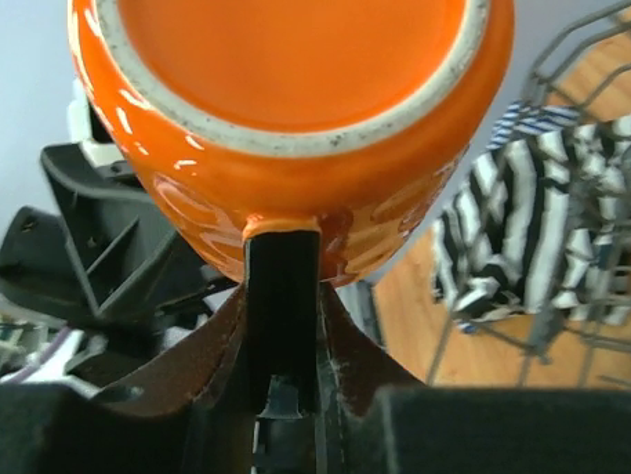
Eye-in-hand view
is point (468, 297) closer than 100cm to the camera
Yep
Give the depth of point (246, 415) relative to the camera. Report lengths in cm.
10.0
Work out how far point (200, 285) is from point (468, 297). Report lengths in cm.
28.2
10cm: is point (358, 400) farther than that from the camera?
Nope
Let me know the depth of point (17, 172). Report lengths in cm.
70.2
